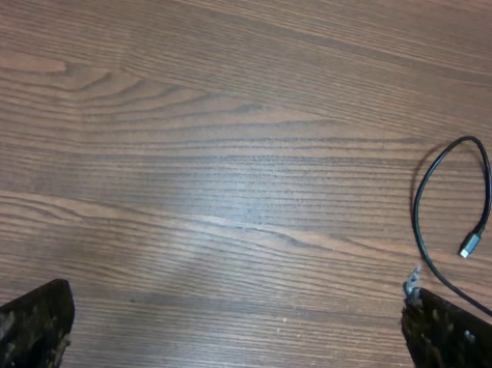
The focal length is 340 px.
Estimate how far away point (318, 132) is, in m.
0.349
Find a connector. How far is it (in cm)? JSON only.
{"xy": [472, 239], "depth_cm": 36.2}
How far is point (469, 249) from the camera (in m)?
0.359
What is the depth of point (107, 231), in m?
0.292
